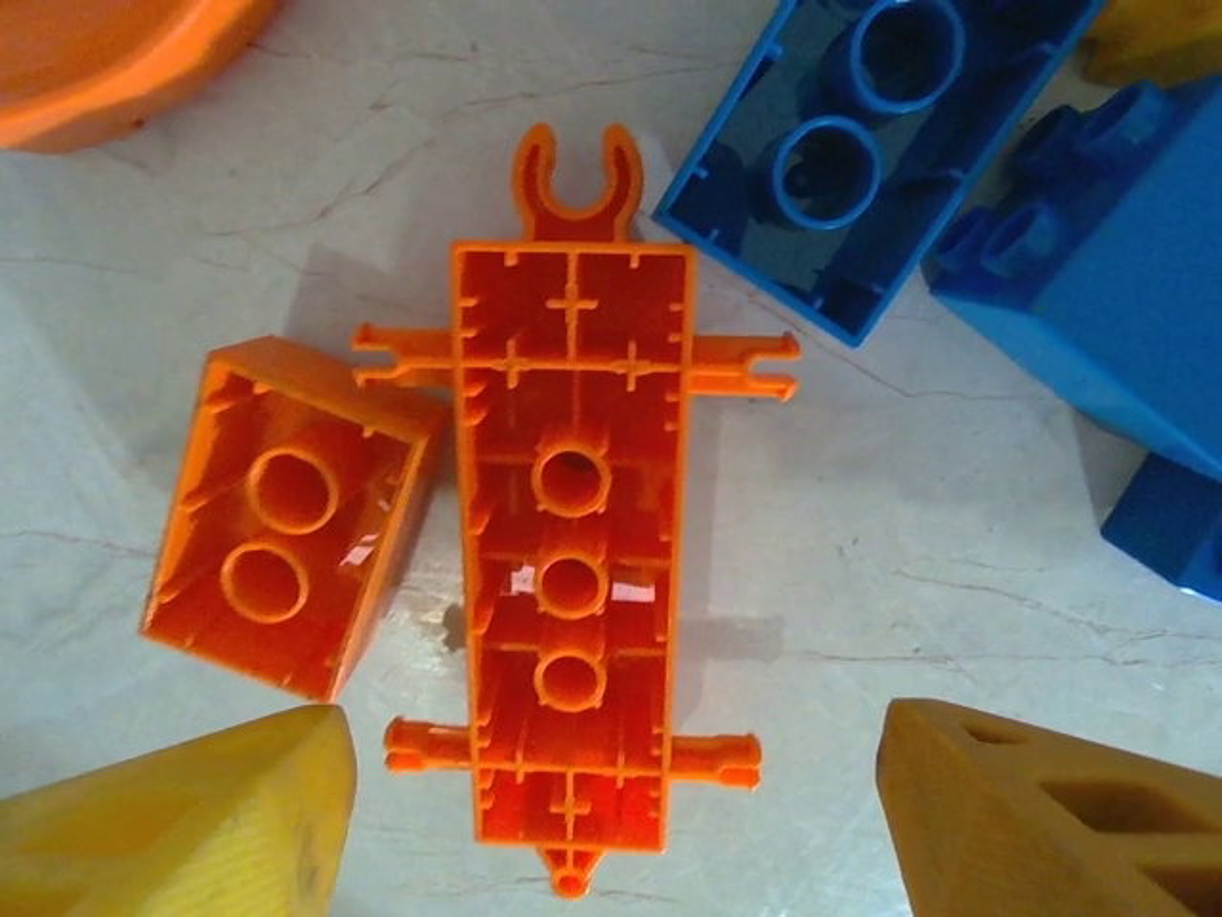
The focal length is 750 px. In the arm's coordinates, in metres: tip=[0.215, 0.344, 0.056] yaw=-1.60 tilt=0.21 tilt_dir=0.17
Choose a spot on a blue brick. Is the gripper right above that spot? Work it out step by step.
Blue brick: at (1165, 524)
Spot straight below the gripper: (619, 653)
Gap right in the image ≈ 0.084 m
Gap up in the image ≈ 0.017 m
Image right, in the arm's axes = (cos(yaw), sin(yaw)) = (cos(-1.60), sin(-1.60)) = (-0.029, -1.000)
Image up, in the arm's axes = (-sin(yaw), cos(yaw)) = (1.000, -0.029)
Move = gap right × image right + gap up × image up = 0.084 × (-0.029, -1.000) + 0.017 × (1.000, -0.029) = (0.015, -0.084) m
Target = tip + move = (0.215, 0.344) + (0.015, -0.084) = (0.230, 0.260) m
Distance to move = √(0.015² + (-0.084)²) = 0.085 m
Lined up (within 0.02 m)? 0.085 ≥ 0.02, so no
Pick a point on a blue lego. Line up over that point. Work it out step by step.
Blue lego: at (863, 115)
Spot straight below the gripper: (619, 653)
Gap right in the image ≈ 0.033 m
Gap up in the image ≈ 0.076 m
Image right, in the arm's axes = (cos(yaw), sin(yaw)) = (cos(-1.60), sin(-1.60)) = (-0.029, -1.000)
Image up, in the arm's axes = (-sin(yaw), cos(yaw)) = (1.000, -0.029)
Move = gap right × image right + gap up × image up = 0.033 × (-0.029, -1.000) + 0.076 × (1.000, -0.029) = (0.075, -0.035) m
Target = tip + move = (0.215, 0.344) + (0.075, -0.035) = (0.290, 0.309) m
Distance to move = √(0.075² + (-0.035)²) = 0.083 m
Already lined up (within 0.02 m)? 0.083 ≥ 0.02, so no
